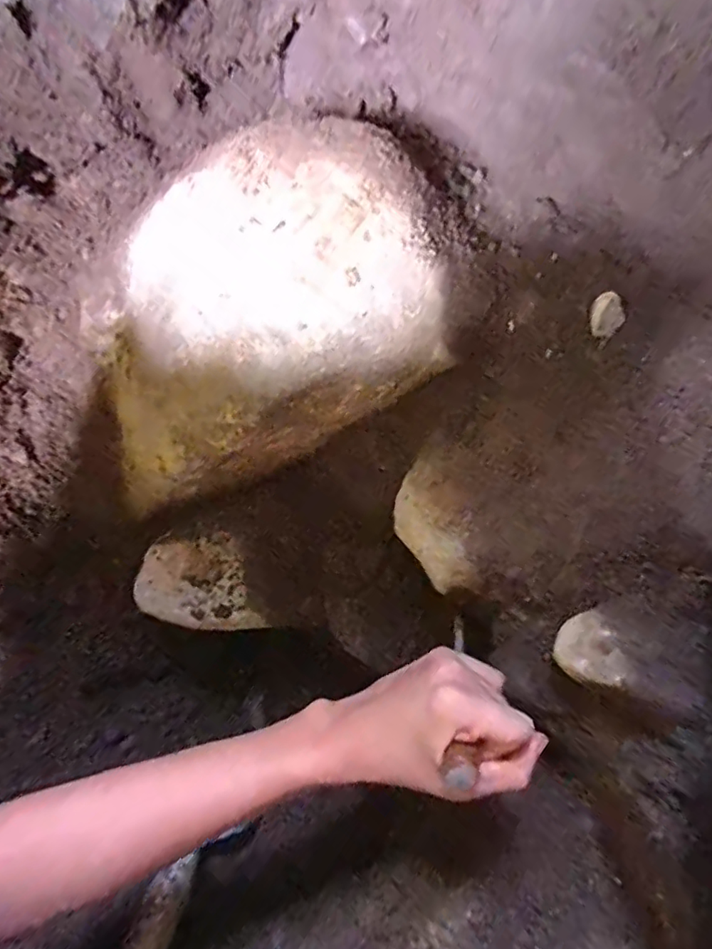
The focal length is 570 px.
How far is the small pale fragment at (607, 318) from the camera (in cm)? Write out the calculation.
Opposite edges: (606, 291), (606, 340)
Real size ≈ 3.5 cm
Size in the image = 340 - 291 = 49 px
Distance from the camera = focal length · real size / size in the image = 570 · 3.5 / 49 = 40.7 cm
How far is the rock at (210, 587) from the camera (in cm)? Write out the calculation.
Opposite edges: (136, 605), (259, 606)
Real size ≈ 10.7 cm
Size in the image = √((259 - 136)² + (606 - 605)²) = 123 px
Distance from the camera = focal length · real size / size in the image = 570 · 10.7 / 123 = 49.6 cm
